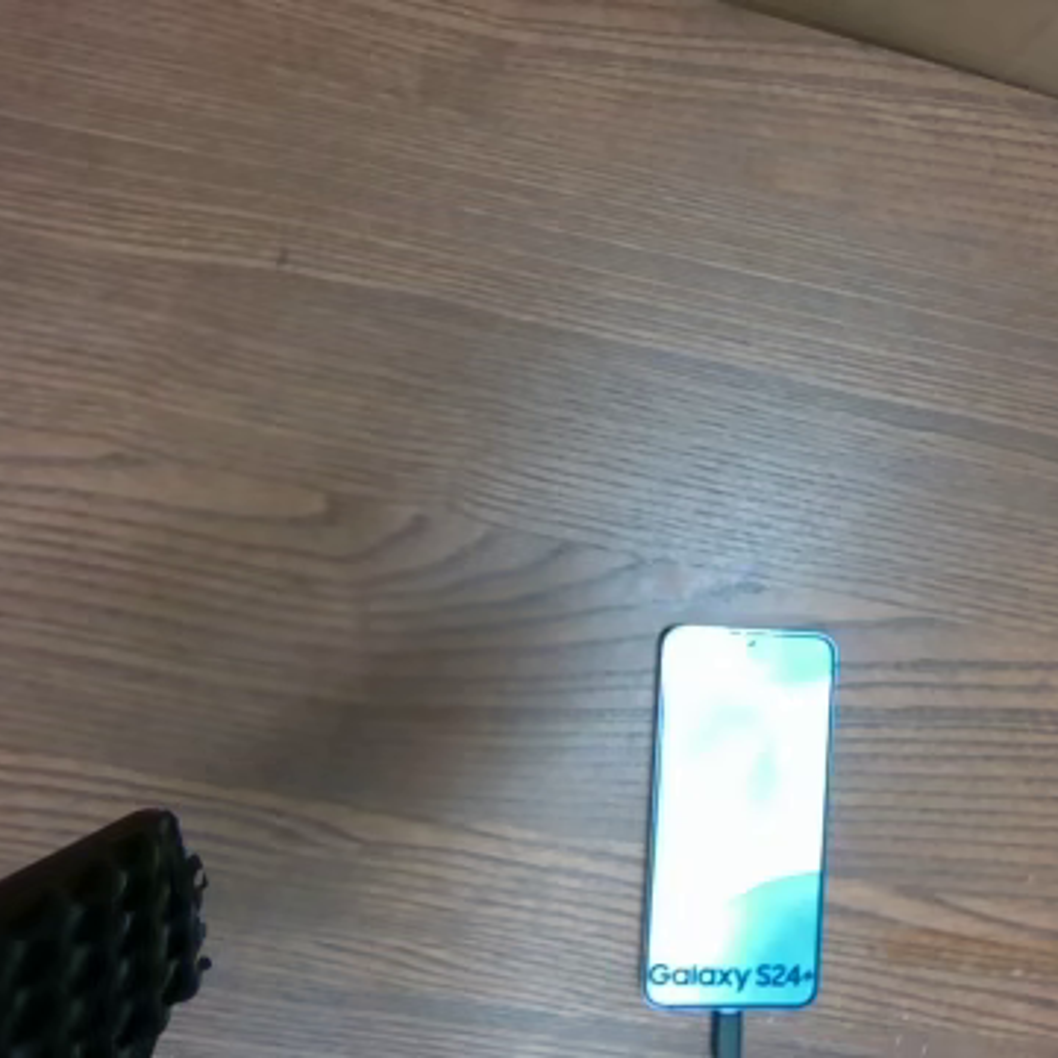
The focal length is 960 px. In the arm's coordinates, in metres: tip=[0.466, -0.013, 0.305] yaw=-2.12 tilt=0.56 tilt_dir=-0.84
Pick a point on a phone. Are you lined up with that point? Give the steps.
Phone: at (747, 677)
Going straight down, the gripper lands at: (519, 667)
Gap right in the picture ≈ 0.095 m
Gap up in the picture ≈ -0.004 m
Picture right, in the arm's axes = (cos(yaw), sin(yaw)) = (cos(-2.12), sin(-2.12)) = (-0.522, -0.853)
Picture up, in the arm's axes = (-sin(yaw), cos(yaw)) = (0.853, -0.522)
Move = gap right × picture right + gap up × picture up = 0.095 × (-0.522, -0.853) + (-0.004) × (0.853, -0.522) = (-0.053, -0.079) m
Target = tip + move = (0.466, -0.013) + (-0.053, -0.079) = (0.413, -0.092) m
Distance to move = √((-0.053)² + (-0.079)²) = 0.095 m
Lined up (within 0.02 m)? 0.095 ≥ 0.02, so no
